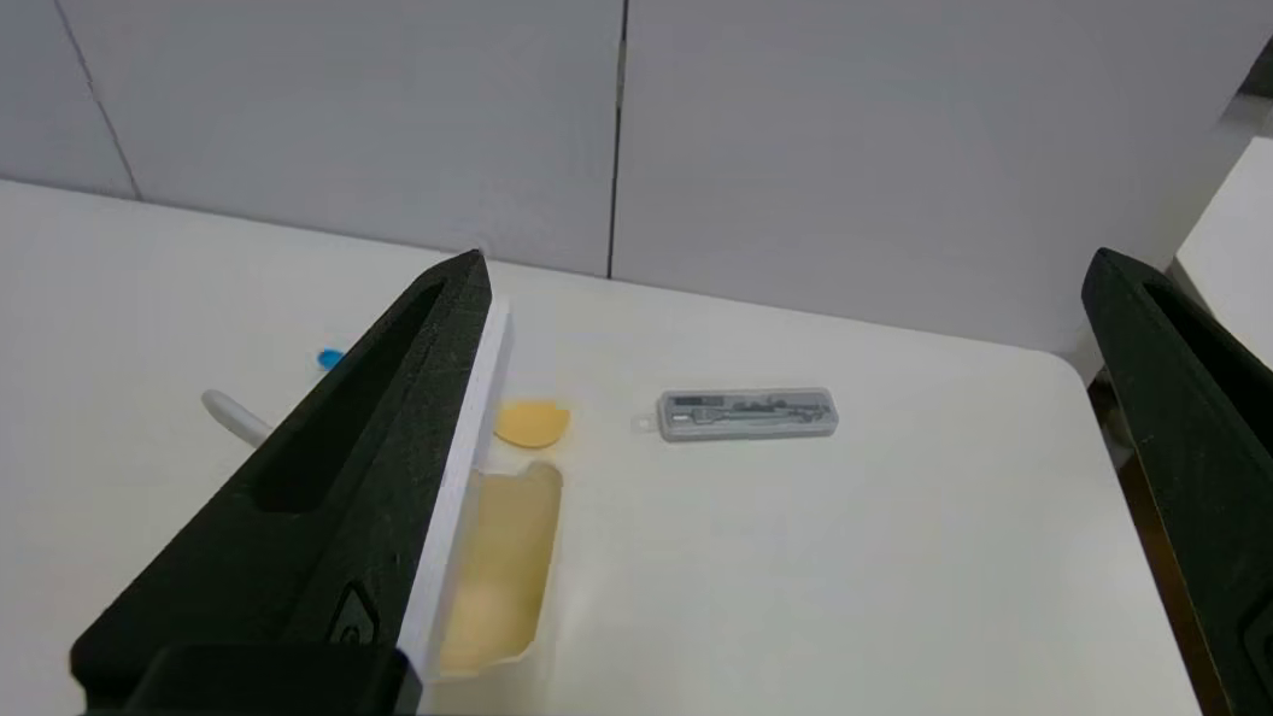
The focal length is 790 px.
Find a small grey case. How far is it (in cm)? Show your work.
Pixel: (749, 414)
Opposite edges: (656, 416), (837, 413)
Span in pixels = √((837 − 656)² + (416 − 413)²) = 181 px
Real span ≈ 13.3 cm
Depth = focal length × real span ÷ span in pixels = 790 × 13.3 ÷ 181 = 58.0 cm
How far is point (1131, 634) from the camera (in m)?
0.488
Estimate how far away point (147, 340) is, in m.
0.556
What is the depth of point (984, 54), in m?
0.504
